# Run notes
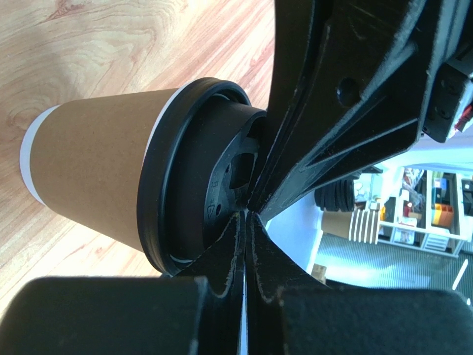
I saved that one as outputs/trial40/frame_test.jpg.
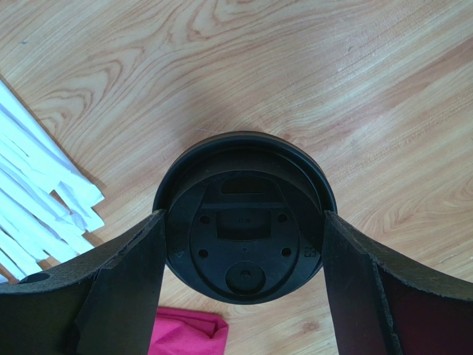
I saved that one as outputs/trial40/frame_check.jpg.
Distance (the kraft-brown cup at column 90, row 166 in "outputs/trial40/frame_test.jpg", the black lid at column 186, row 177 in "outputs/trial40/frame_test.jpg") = 4.3 cm.
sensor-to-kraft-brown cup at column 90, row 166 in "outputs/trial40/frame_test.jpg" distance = 12.7 cm.
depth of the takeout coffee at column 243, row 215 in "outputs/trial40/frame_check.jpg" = 13.9 cm.
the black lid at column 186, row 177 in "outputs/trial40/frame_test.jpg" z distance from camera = 11.1 cm.
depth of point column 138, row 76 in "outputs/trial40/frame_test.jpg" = 22.3 cm.
